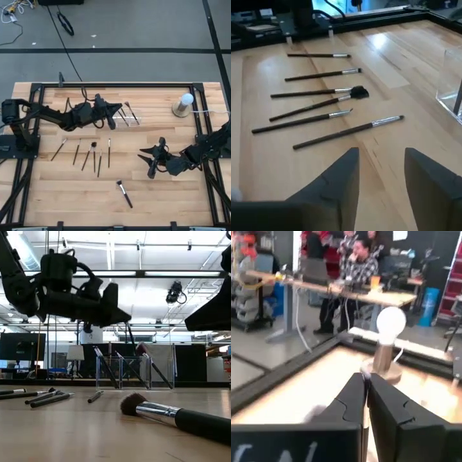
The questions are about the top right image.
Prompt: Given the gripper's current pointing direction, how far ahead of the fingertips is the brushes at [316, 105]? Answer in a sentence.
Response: The gripper's remaining advance to be level with the brushes at [316, 105] is 0.221 meters.

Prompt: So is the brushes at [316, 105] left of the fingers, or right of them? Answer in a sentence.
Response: Relative to my fingers, the brushes at [316, 105] is on my left.

